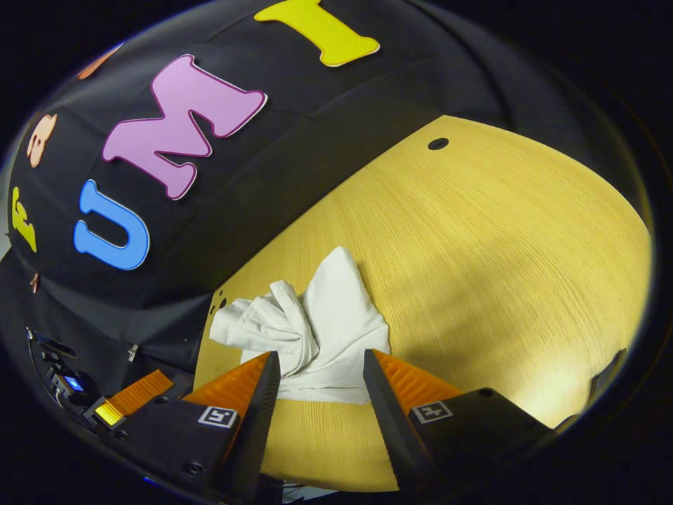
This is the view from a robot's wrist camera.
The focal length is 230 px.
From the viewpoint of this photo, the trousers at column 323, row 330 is 0.332m away.
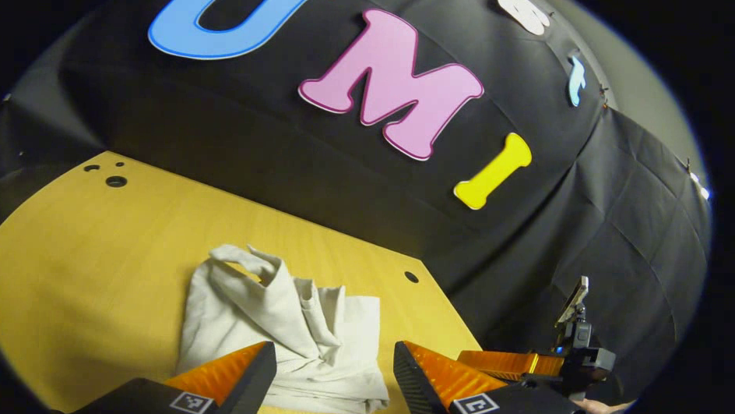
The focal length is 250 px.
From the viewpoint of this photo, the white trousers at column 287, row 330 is 0.229m away.
